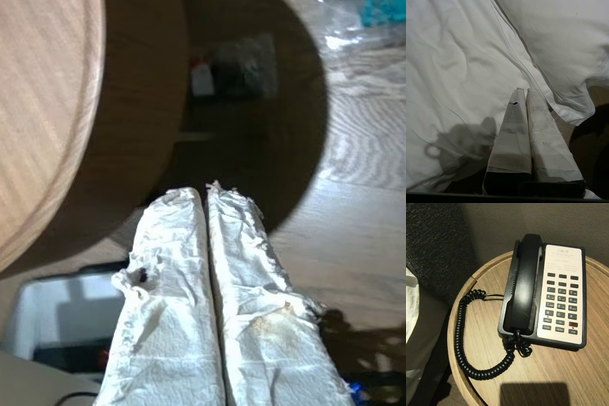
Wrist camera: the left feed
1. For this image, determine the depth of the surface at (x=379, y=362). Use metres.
0.893 metres
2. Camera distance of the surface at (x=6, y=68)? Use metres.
0.377 metres
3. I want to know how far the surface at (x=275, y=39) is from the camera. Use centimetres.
89.8 centimetres
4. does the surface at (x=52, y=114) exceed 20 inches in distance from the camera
No
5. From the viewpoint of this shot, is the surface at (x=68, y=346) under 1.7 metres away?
Yes
